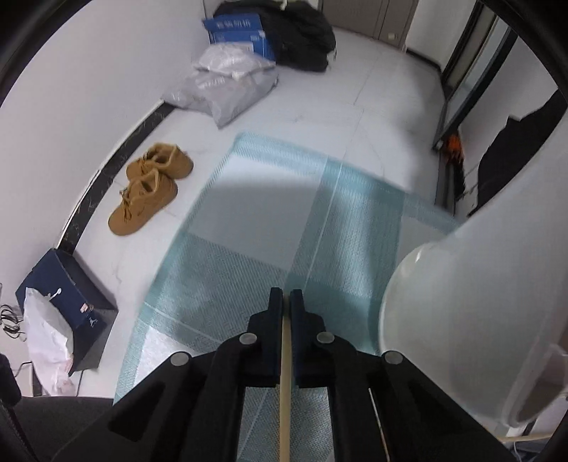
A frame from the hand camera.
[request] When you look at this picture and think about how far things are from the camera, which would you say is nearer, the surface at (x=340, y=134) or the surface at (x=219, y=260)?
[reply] surface at (x=219, y=260)
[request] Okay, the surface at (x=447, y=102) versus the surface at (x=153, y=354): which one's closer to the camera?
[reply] surface at (x=153, y=354)
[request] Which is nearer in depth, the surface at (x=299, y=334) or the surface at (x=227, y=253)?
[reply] surface at (x=299, y=334)
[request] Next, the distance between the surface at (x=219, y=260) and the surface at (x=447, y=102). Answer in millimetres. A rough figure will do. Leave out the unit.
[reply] 1566
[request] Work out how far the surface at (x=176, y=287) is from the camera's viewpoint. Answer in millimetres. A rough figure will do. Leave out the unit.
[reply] 121
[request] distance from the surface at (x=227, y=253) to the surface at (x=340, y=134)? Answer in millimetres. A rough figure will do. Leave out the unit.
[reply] 774
